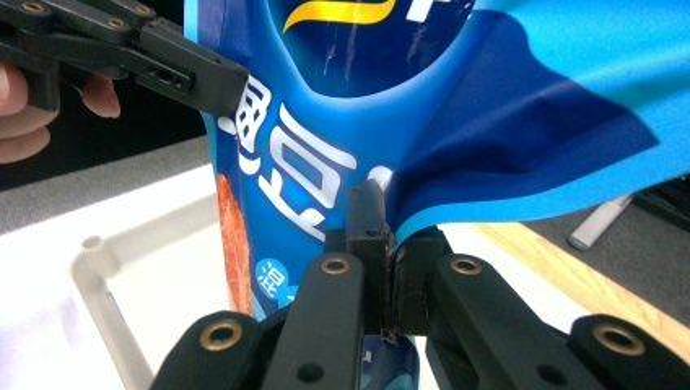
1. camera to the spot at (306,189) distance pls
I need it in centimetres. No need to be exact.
12 centimetres from the camera.
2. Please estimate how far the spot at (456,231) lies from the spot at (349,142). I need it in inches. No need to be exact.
Straight line: 12 inches.
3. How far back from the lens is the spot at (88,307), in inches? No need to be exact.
Around 9 inches.
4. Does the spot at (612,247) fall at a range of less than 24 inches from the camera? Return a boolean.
False
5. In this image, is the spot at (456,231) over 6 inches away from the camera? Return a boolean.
True
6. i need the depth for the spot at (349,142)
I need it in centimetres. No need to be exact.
10 centimetres.
